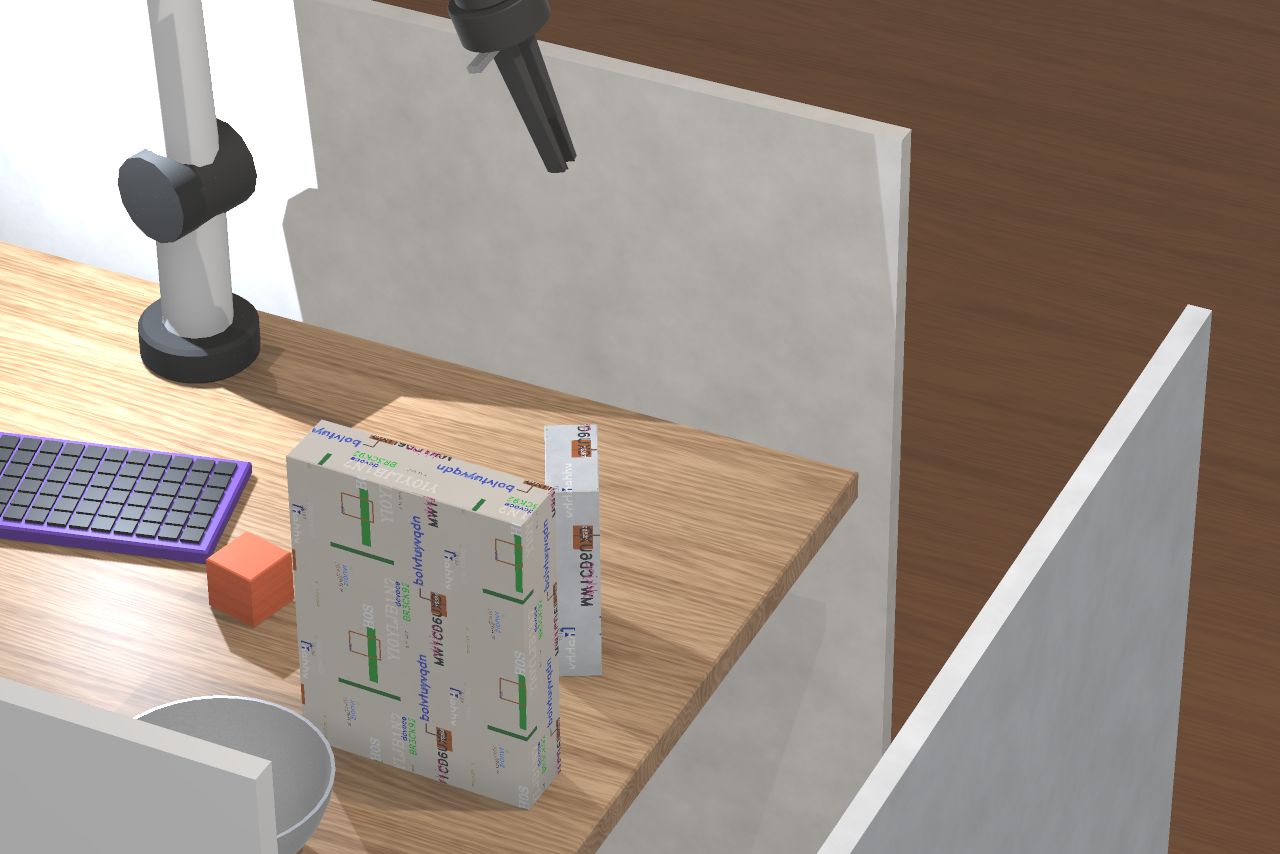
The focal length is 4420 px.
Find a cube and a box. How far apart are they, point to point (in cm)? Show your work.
Cube: at (250, 579), depth ≈ 351.1 cm
Box: at (576, 545), depth ≈ 341.0 cm
Gap in the image plane ≈ 26.2 cm
Depth gap = 351.1 - 341.0 = 10.1 cm
Total distance = √(gap in the image plane² + depth gap²) = √(26.2² + 10.1²) = 28.1 cm
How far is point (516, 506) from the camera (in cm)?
321.5
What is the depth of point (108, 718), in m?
2.786
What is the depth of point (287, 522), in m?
3.654
